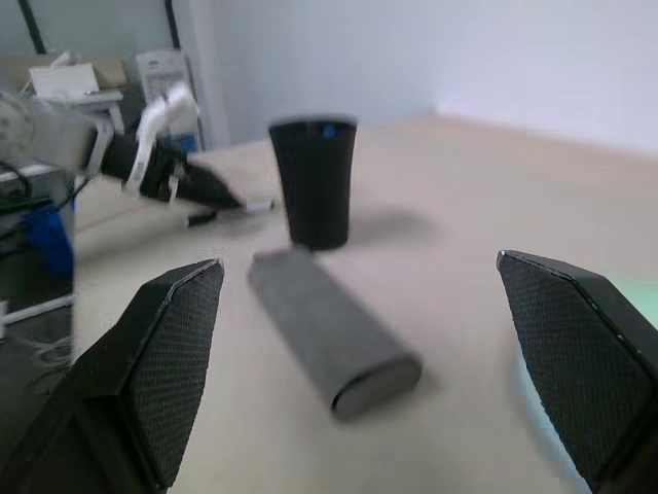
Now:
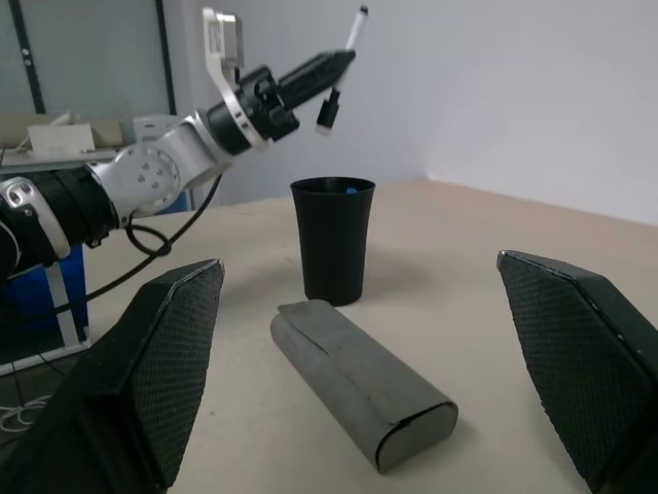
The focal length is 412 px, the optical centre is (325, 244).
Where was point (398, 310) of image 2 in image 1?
[383, 256]
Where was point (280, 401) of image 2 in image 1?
[250, 351]
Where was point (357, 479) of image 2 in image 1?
[315, 429]
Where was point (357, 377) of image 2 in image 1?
[320, 329]
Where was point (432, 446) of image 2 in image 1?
[394, 397]
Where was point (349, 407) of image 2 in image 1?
[308, 360]
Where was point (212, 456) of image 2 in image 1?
hidden
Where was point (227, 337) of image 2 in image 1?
hidden
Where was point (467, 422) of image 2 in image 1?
[434, 373]
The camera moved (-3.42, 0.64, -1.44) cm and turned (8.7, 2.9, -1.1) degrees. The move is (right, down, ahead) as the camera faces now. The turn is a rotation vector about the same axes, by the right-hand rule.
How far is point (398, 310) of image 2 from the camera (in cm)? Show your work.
In image 1: (383, 256)
Lens distortion: small
Without the rotation = (383, 256) rotated by (-8.7, -2.9, 1.1) degrees = (362, 320)
Shift in x = 362 - 398 = -36 px
Pixels from centre = 362 - 325 = 37 px
Depth = (focal length * move right - pixels from centre * move ahead) / shift = (412 * (-3.42) - 37 * (-1.44)) / (-36) = (-1409.04 - (-53.28)) / (-36) = -1355.76 / (-36) = 37.7 cm
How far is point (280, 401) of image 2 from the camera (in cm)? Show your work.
In image 1: (250, 351)
Lens distortion: small
Without the rotation = (250, 351) rotated by (-8.7, -2.9, 1.1) degrees = (221, 421)
Shift in x = 221 - 280 = -59 px
Pixels from centre = 221 - 325 = -104 px
Depth = (focal length * move right - pixels from centre * move ahead) / shift = (412 * (-3.42) - (-104) * (-1.44)) / (-59) = (-1409.04 - 149.76) / (-59) = -1558.8 / (-59) = 26.4 cm
